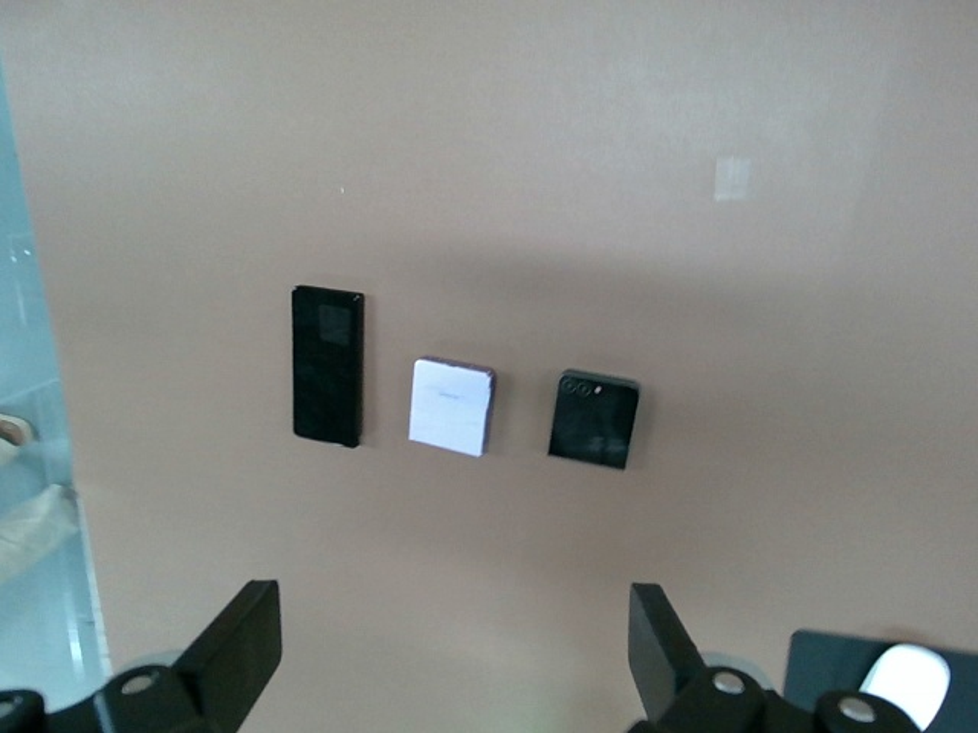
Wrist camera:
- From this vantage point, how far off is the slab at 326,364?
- Roughly 58 centimeters.
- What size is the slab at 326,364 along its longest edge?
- Around 16 centimeters, longest side.
